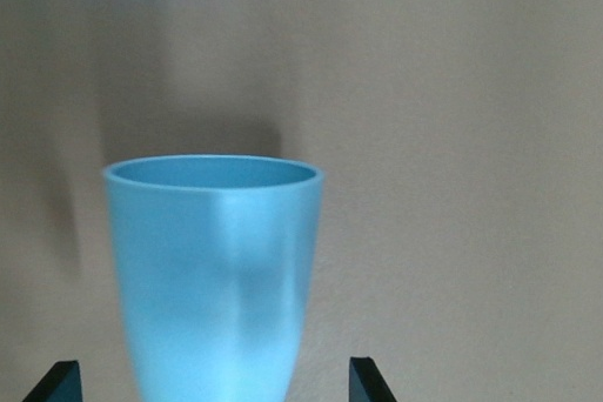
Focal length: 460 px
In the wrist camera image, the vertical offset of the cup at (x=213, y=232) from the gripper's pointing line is 2 inches up.
